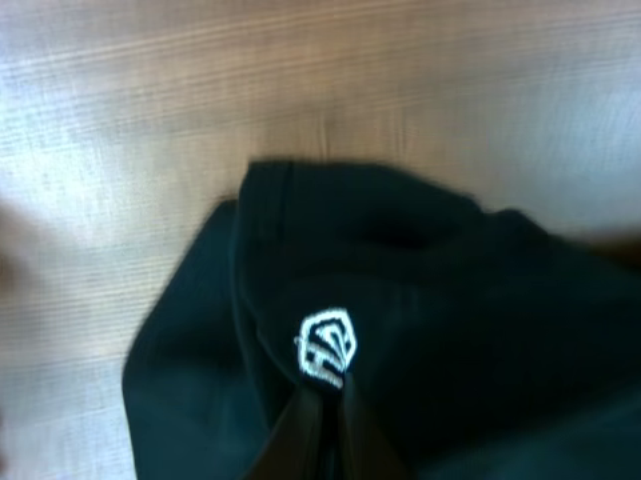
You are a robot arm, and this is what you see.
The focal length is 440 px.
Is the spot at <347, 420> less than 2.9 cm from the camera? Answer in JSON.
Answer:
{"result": false}
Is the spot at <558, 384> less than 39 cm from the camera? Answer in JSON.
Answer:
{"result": true}
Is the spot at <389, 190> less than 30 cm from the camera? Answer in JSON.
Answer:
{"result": true}
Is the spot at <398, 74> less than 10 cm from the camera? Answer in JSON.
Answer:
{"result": false}
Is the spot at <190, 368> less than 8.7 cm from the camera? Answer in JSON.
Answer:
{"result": false}
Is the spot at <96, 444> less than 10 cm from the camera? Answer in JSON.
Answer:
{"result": false}
